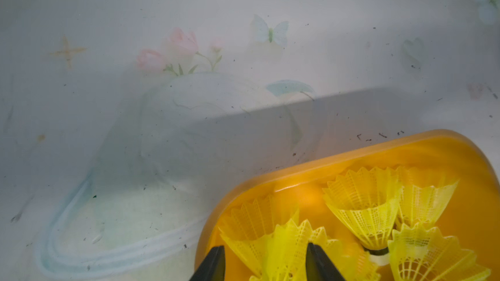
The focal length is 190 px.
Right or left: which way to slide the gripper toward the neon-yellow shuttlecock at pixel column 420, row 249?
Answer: Right.
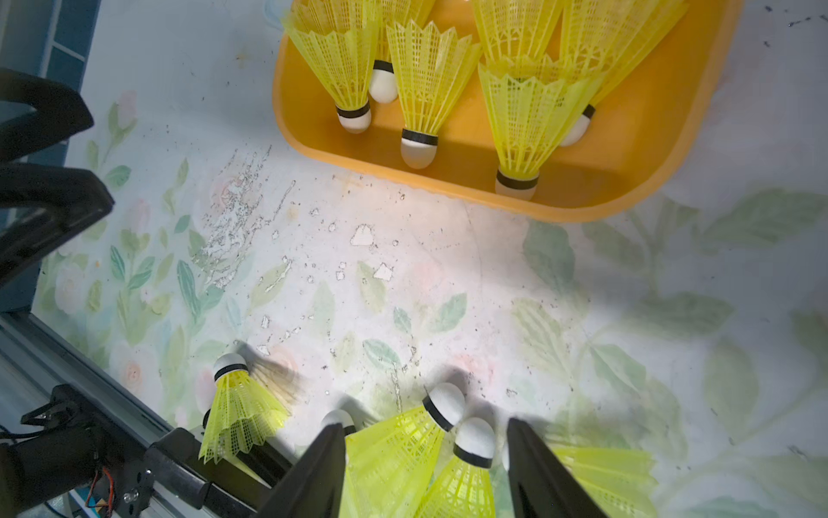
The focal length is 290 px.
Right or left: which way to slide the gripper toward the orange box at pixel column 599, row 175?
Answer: Right.
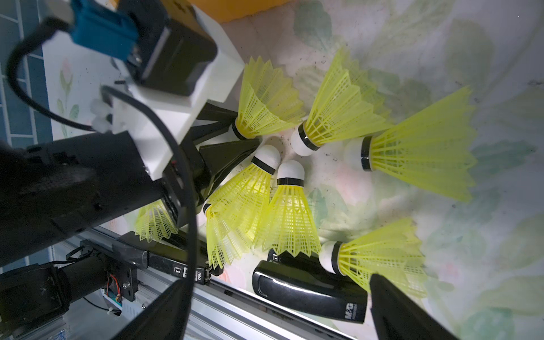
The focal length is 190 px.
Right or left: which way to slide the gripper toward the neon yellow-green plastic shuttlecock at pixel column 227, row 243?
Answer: Left.
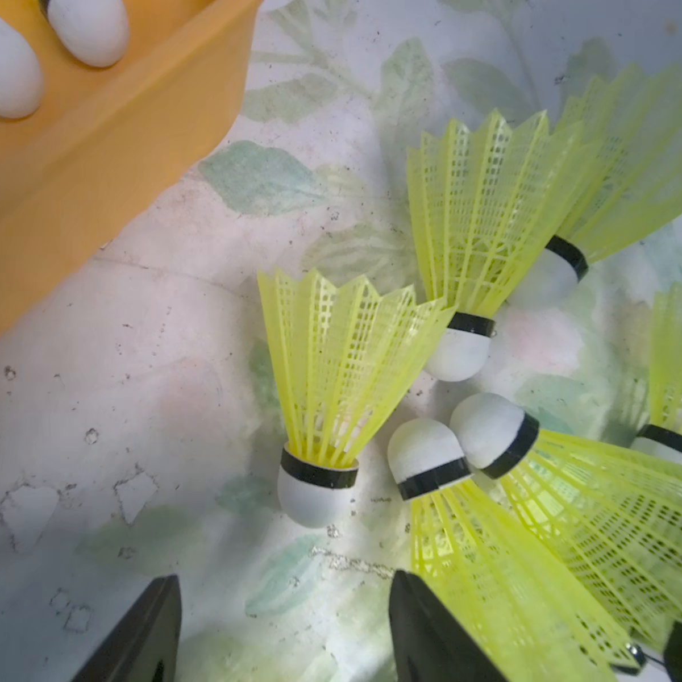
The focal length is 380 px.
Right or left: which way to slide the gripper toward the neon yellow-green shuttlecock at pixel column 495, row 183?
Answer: Right.
